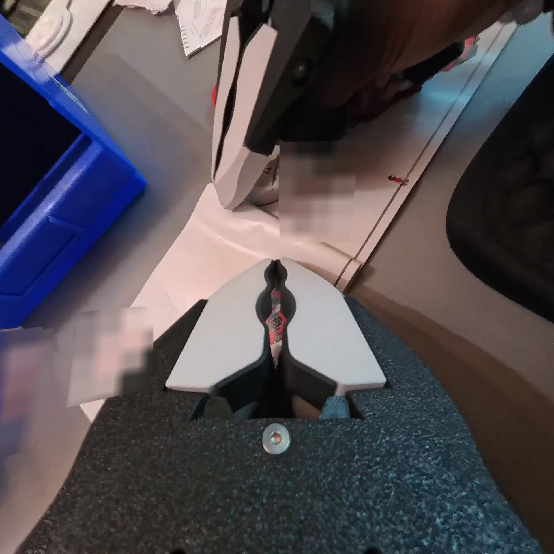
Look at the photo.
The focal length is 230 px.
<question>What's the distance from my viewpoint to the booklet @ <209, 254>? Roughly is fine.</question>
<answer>164 mm</answer>
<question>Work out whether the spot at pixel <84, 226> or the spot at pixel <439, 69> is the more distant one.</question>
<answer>The spot at pixel <84, 226></answer>
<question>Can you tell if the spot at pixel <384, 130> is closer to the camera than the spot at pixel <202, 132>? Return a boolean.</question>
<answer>True</answer>
